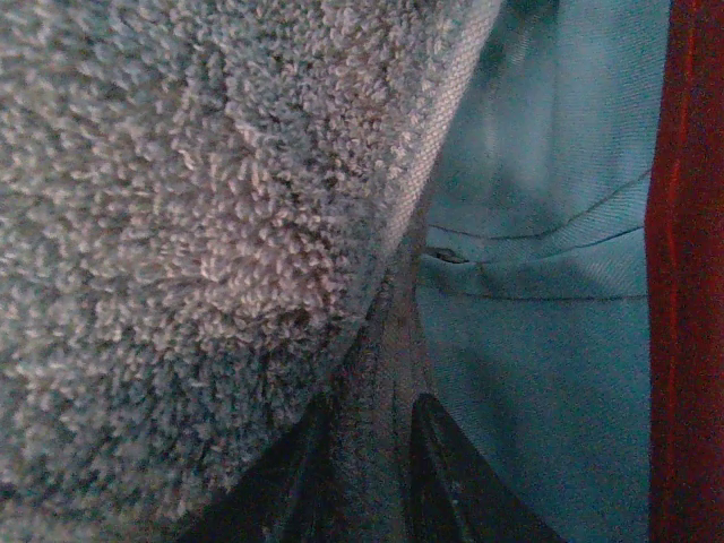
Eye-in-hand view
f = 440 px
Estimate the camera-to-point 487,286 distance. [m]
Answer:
0.113 metres.
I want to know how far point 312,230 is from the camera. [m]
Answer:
0.077 metres.
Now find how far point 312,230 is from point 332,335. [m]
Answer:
0.019 metres.
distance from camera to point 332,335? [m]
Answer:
0.079 metres.
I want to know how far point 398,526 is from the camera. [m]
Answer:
0.079 metres.
